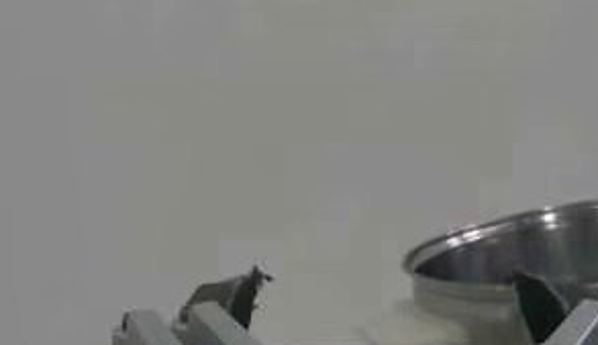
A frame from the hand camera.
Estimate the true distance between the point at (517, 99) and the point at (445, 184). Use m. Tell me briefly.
Just about 0.130 metres.
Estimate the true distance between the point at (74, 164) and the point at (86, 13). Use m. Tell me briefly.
Just about 0.153 metres.
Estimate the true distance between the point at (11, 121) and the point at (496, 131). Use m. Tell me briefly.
Just about 0.517 metres.
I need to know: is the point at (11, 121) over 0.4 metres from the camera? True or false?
True.
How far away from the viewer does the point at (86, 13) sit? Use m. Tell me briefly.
Estimated at 0.692 metres.
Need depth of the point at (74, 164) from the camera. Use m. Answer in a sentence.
It's about 0.702 metres away.
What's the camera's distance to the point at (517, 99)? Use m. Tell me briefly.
0.757 metres or so.
